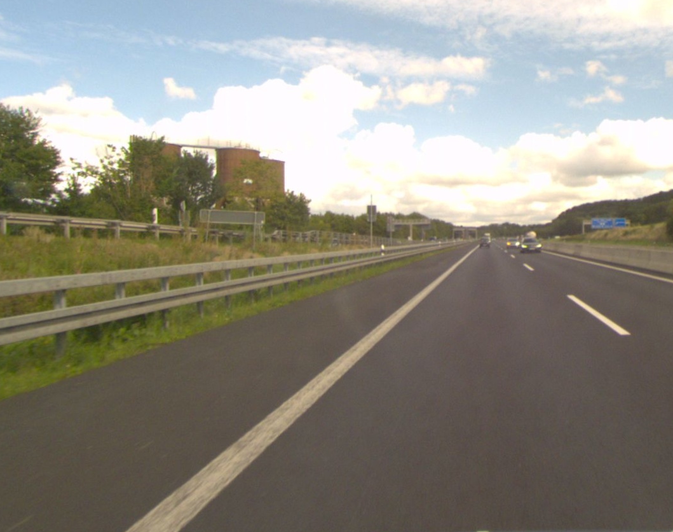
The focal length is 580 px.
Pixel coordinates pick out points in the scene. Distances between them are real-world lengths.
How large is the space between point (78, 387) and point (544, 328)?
693 centimetres

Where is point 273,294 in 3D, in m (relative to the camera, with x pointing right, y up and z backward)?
(-1.45, -0.78, -17.11)

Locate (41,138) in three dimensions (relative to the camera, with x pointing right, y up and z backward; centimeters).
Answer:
(-1589, 740, -3838)

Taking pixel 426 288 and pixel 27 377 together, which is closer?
pixel 27 377

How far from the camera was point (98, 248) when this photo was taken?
18462 millimetres

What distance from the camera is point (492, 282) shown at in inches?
781

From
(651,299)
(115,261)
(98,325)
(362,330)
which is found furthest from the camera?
(115,261)

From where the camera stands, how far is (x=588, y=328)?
9.41 metres

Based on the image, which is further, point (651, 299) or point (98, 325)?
point (651, 299)

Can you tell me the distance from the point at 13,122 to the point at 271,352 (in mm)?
34912

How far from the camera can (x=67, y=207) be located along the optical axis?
42.7m

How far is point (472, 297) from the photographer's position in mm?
15516

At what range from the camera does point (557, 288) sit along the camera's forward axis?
1627cm

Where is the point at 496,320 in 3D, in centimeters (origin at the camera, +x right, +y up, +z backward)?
(323, -108, -1104)

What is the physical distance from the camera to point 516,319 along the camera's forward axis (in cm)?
1094

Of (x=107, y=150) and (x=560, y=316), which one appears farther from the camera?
(x=107, y=150)

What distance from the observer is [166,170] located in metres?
55.5

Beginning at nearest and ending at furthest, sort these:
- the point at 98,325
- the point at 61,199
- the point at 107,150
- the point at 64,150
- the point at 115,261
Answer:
1. the point at 98,325
2. the point at 115,261
3. the point at 64,150
4. the point at 61,199
5. the point at 107,150

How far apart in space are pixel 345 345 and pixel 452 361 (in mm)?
2335

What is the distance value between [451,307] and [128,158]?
4276 cm

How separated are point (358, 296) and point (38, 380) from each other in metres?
9.45

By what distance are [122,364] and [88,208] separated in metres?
37.3

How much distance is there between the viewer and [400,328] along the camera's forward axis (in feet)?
35.2
